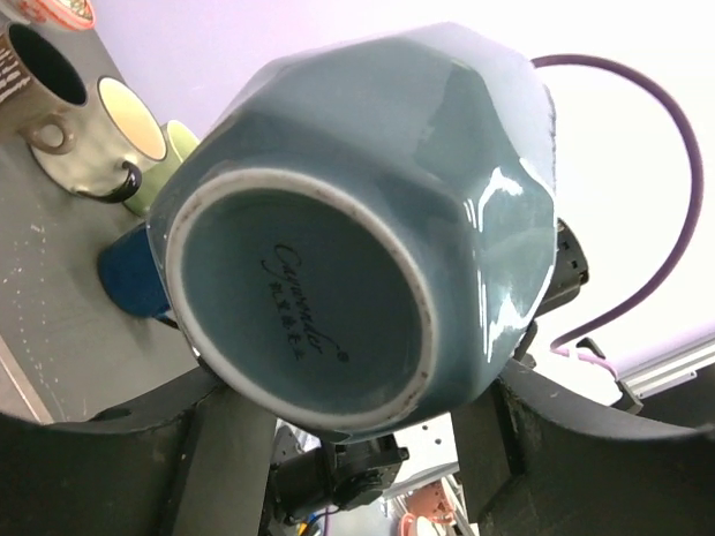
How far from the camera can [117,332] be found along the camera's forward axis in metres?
0.40

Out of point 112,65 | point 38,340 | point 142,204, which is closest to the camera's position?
point 38,340

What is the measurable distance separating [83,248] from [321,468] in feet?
1.06

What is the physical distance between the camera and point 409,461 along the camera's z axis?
46.5cm

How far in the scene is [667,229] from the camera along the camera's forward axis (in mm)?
722

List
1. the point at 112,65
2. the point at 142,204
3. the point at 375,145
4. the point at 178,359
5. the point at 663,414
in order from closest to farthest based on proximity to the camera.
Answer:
the point at 375,145
the point at 178,359
the point at 142,204
the point at 112,65
the point at 663,414

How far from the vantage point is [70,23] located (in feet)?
1.56

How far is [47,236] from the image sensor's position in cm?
37.5

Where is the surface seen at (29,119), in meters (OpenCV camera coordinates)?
(-0.246, -0.112, 0.336)

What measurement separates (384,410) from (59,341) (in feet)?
1.13

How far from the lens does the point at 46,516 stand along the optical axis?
43 millimetres

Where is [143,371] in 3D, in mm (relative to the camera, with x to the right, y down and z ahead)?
(-194, 94, 407)

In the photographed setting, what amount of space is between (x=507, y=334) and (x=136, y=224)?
1.673ft

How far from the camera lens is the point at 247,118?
0.246 ft

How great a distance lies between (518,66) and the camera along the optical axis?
9.8 cm

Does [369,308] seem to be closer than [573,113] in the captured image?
Yes

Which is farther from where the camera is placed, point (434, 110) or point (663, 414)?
point (663, 414)

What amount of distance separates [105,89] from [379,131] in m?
0.45

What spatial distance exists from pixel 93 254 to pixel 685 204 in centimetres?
82.8

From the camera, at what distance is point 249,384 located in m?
0.09

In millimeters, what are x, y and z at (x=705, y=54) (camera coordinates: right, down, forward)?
(511, -313, 655)

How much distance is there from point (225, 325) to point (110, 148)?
384 millimetres

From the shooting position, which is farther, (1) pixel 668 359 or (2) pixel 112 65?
(1) pixel 668 359
